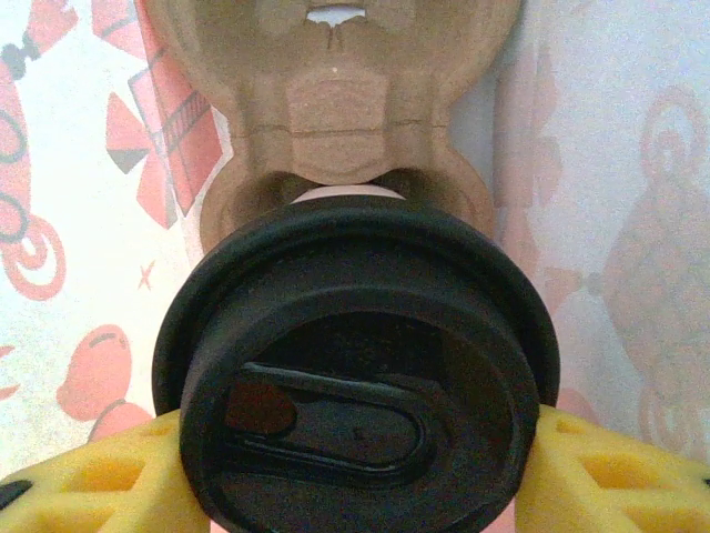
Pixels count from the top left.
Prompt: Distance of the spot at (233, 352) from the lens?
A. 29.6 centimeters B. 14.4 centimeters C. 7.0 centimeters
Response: C

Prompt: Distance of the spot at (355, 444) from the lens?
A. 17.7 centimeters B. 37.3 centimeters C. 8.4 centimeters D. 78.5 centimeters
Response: C

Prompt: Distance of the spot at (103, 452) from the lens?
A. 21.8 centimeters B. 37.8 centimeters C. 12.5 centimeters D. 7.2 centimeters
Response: D

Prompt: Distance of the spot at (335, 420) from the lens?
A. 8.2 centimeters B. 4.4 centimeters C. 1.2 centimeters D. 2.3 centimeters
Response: A

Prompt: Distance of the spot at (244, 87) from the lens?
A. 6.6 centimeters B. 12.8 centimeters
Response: B

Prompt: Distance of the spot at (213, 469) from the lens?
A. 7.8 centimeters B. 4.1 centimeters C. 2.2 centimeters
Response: A

